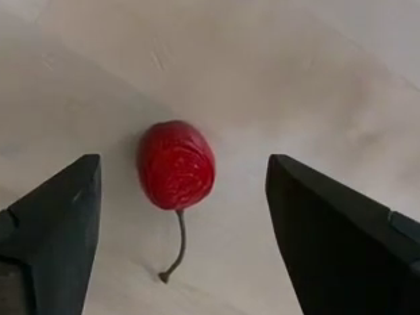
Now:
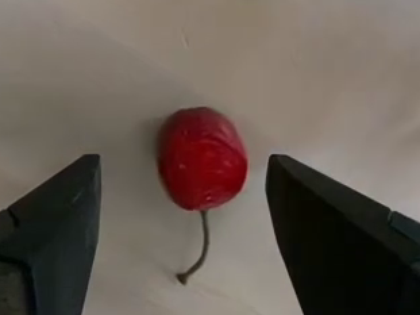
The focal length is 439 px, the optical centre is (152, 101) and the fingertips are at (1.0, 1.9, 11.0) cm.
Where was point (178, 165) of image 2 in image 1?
[157, 171]
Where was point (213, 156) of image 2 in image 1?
[186, 162]
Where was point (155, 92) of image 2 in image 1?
[134, 109]
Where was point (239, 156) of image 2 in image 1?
[208, 161]
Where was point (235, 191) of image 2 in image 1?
[206, 192]
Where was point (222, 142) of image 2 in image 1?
[192, 150]
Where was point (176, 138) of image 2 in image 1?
[153, 147]
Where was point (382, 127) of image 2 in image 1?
[329, 133]
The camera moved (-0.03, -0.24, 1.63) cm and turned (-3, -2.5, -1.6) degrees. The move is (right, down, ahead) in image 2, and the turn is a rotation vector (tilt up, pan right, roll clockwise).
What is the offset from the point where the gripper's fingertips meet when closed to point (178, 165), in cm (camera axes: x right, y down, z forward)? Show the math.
Match in image 1: (157, 171)
Lens distortion: small
Without the rotation = (157, 171) rotated by (3, 2.5, 1.6) degrees = (174, 148)
Parallax in y = 148 - 165 = -17 px
Pixels from centre = 148 - 101 = 47 px
Depth = (focal length · move down - pixels from centre · move ahead) / parallax = (439 · (-0.24) - 47 · 1.63) / (-17) = (-105.36 - 76.61) / (-17) = -181.97 / (-17) = 10.7 cm
Right of the camera = (x - centre x) · depth / focal length = (178 - 152) · 10.7 / 439 = 0.6 cm
Down from the camera = (y - centre y) · depth / focal length = (165 - 101) · 10.7 / 439 = 1.6 cm
From the fingertips = (right, down, depth) - fingertips = (0.6, 1.6, 10.7) - (1.0, 1.9, 11.0) = (-0.4, -0.3, -0.3) cm
If I closed now, would that point be between the fingertips? yes
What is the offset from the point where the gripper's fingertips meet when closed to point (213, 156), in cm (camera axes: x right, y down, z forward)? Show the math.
Match in image 1: (186, 162)
Lens distortion: small
Without the rotation = (186, 162) rotated by (3, 2.5, 1.6) degrees = (204, 140)
Parallax in y = 140 - 156 = -16 px
Pixels from centre = 140 - 101 = 39 px
Depth = (focal length · move down - pixels from centre · move ahead) / parallax = (439 · (-0.24) - 39 · 1.63) / (-16) = (-105.36 - 63.57) / (-16) = -168.93 / (-16) = 10.6 cm
Right of the camera = (x - centre x) · depth / focal length = (213 - 152) · 10.6 / 439 = 1.5 cm
Down from the camera = (y - centre y) · depth / focal length = (156 - 101) · 10.6 / 439 = 1.3 cm
From the fingertips = (right, down, depth) - fingertips = (1.5, 1.3, 10.6) - (1.0, 1.9, 11.0) = (0.5, -0.6, -0.4) cm
If I closed now, would that point be between the fingertips? yes
